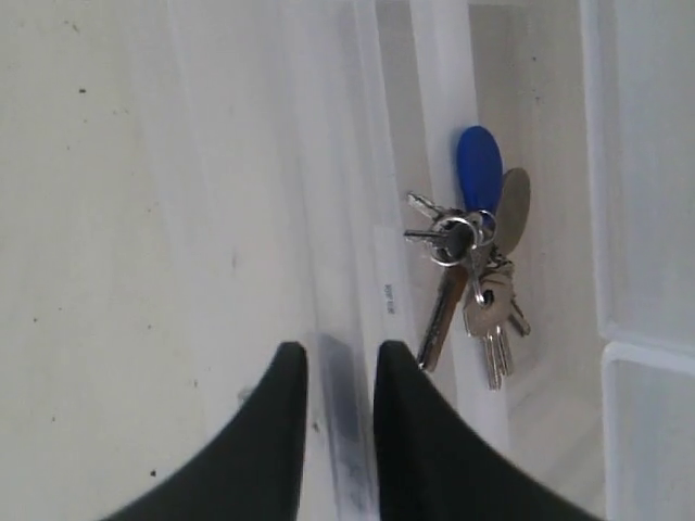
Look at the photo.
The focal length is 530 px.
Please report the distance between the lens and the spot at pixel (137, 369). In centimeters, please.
Approximately 21.4 centimeters.
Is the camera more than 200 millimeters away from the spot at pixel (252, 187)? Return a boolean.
True
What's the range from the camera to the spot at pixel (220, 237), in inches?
Approximately 9.2 inches.
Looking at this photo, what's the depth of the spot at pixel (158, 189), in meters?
Approximately 0.216 meters.
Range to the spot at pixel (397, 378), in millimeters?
Approximately 98 millimeters.
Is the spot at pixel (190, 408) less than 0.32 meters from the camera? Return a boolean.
True
